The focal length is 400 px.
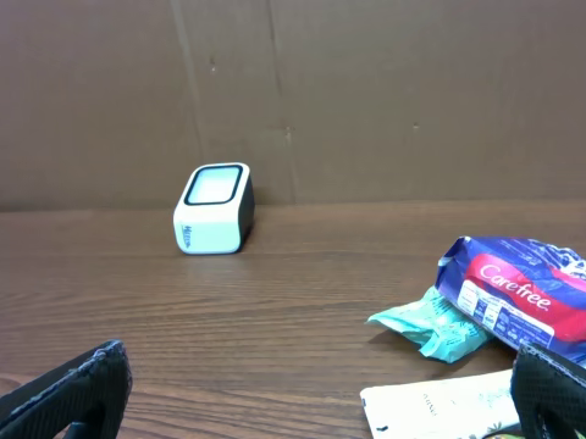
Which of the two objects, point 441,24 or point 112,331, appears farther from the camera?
point 441,24

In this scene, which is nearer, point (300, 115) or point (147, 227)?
point (300, 115)

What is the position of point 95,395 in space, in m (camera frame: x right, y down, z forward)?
(-0.041, 0.037, 0.084)

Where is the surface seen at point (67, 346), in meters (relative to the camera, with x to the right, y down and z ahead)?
(-0.224, 0.127, 0.408)

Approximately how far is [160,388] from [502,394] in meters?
0.266

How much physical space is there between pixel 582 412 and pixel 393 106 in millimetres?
548

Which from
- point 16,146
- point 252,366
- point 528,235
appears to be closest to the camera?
point 252,366

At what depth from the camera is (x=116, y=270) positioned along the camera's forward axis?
53.9cm

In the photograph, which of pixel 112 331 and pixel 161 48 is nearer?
pixel 112 331

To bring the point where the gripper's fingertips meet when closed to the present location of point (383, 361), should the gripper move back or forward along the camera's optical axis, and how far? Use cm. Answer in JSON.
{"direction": "forward", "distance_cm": 23.7}

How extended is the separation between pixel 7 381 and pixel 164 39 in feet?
1.587

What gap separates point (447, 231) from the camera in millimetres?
518

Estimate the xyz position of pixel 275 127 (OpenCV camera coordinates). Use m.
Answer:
(-0.027, -0.145, 0.624)

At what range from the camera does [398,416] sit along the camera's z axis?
25.4cm

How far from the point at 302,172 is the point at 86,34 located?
400 mm

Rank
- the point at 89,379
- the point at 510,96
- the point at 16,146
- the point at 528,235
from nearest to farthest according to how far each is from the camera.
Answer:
the point at 89,379 < the point at 528,235 < the point at 510,96 < the point at 16,146

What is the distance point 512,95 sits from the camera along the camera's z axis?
52.4 cm

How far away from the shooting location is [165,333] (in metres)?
0.406

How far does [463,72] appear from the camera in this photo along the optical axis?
0.527m

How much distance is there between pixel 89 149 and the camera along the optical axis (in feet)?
2.372

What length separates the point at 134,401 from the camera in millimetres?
332

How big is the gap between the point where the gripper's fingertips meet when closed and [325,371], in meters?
0.256

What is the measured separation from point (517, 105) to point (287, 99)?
328 mm

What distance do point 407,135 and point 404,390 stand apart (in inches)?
15.90

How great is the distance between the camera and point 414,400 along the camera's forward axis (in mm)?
262

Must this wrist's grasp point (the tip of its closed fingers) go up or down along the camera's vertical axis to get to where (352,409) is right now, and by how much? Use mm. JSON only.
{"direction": "down", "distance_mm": 108}

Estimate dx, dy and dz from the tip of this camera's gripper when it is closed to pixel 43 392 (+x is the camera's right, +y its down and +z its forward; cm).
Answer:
(-4.9, -0.5, -2.4)
